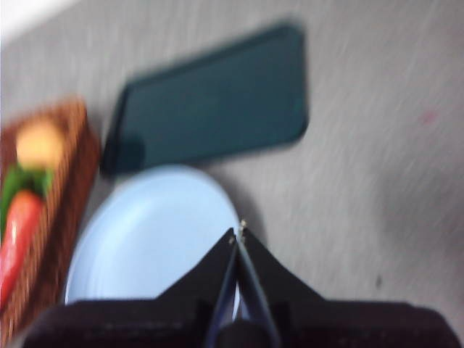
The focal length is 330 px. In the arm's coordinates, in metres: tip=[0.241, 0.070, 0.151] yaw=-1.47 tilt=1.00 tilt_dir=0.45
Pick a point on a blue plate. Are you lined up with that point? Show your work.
Blue plate: pixel (156, 231)
Spot straight below the gripper: (329, 309)
Offset right in the picture ≈ -0.169 m
Offset up in the picture ≈ 0.084 m
Picture right, in the arm's axes = (cos(yaw), sin(yaw)) = (cos(-1.47), sin(-1.47)) = (0.101, -0.995)
Picture up, in the arm's axes = (-sin(yaw), cos(yaw)) = (0.995, 0.101)
Move = offset right * picture right + offset up * picture up = -0.169 * (0.101, -0.995) + 0.084 * (0.995, 0.101) = (0.067, 0.177) m
Goal = tip + move = (0.241, 0.070) + (0.067, 0.177) = (0.308, 0.247) m
Distance to move = sqrt(0.067^2 + 0.177^2) = 0.189 m
Lined up (within 0.02 m)? 0.189 >= 0.02, so no
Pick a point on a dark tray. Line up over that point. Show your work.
Dark tray: pixel (218, 108)
Spot straight below the gripper: (329, 309)
Offset right in the picture ≈ -0.089 m
Offset up in the picture ≈ 0.209 m
Picture right, in the arm's axes = (cos(yaw), sin(yaw)) = (cos(-1.47), sin(-1.47)) = (0.101, -0.995)
Picture up, in the arm's axes = (-sin(yaw), cos(yaw)) = (0.995, 0.101)
Move = offset right * picture right + offset up * picture up = -0.089 * (0.101, -0.995) + 0.209 * (0.995, 0.101) = (0.199, 0.110) m
Goal = tip + move = (0.241, 0.070) + (0.199, 0.110) = (0.440, 0.180) m
Distance to move = sqrt(0.199^2 + 0.110^2) = 0.227 m
Lined up to begin with (within 0.02 m)? 0.227 >= 0.02, so no
